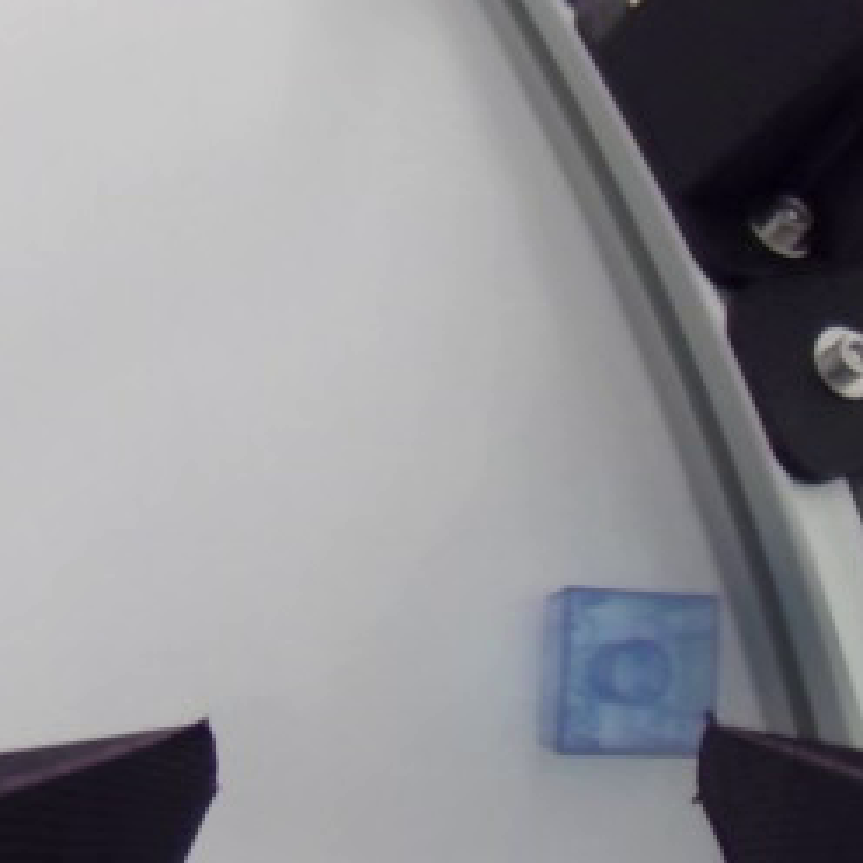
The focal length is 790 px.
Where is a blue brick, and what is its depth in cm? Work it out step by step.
Location: (631, 669)
Opposite edges: (544, 671), (715, 671)
Span in pixels = 715 − 544 = 171 px
Actual span ≈ 3.3 cm
Distance from the camera = focal length × actual span / span in pixels = 790 × 3.3 / 171 = 15.2 cm
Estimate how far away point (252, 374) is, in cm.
17.0
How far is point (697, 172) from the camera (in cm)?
13.0
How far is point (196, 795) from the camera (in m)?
0.10
